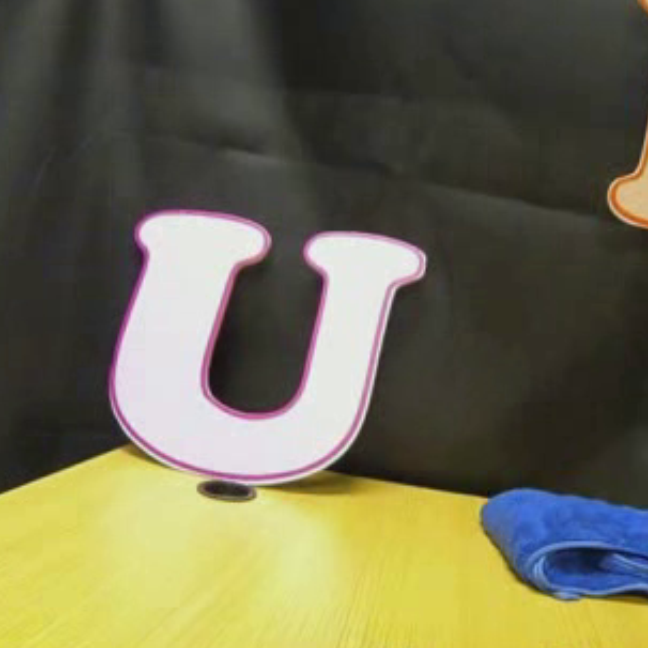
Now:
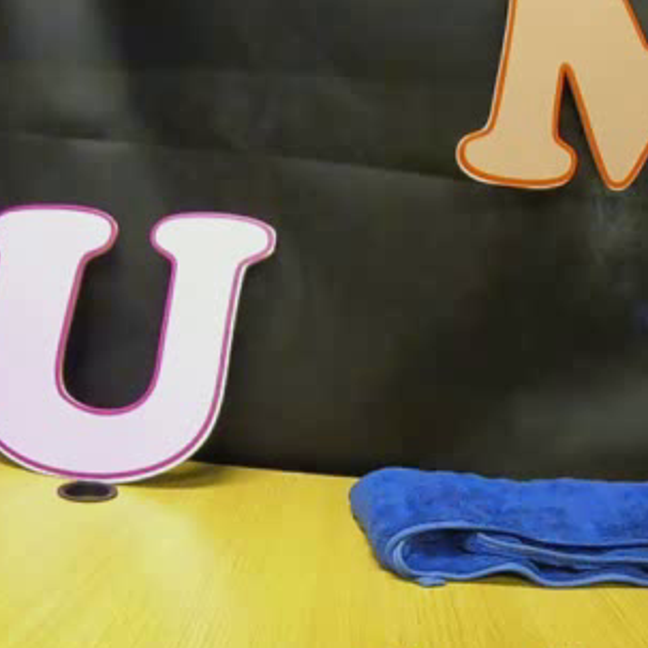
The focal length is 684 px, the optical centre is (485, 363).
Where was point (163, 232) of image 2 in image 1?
[316, 247]
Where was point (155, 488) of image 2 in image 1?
[294, 493]
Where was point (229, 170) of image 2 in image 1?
[384, 192]
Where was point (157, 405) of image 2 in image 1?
[301, 413]
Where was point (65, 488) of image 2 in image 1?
[204, 487]
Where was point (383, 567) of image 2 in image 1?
[521, 581]
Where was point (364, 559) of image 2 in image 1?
[501, 572]
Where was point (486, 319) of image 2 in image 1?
[621, 354]
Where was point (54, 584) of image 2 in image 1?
[207, 577]
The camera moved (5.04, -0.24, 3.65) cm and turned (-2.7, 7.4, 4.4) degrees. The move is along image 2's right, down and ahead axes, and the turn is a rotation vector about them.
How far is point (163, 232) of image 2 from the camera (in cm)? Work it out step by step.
Match in image 1: (316, 247)
Lens distortion: too large to triangulate
Depth ≈ 67.0 cm
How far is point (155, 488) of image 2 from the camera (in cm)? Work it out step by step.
Match in image 1: (294, 493)
Lens distortion: too large to triangulate
Depth ≈ 59.5 cm
